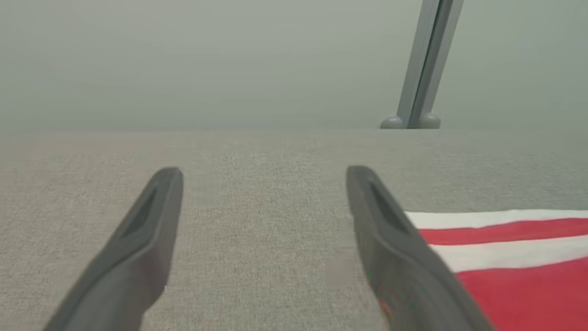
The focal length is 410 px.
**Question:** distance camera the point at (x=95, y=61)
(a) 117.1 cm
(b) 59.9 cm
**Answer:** b

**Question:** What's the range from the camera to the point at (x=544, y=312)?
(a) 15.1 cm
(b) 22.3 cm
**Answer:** b

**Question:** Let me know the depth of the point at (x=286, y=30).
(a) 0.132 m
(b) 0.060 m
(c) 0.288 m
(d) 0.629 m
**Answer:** d

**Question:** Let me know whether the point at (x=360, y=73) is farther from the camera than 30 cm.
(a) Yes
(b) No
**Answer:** a

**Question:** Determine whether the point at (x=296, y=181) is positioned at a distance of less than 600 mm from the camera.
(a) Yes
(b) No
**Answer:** a

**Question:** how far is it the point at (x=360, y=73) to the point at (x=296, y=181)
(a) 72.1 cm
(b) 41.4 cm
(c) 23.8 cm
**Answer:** b

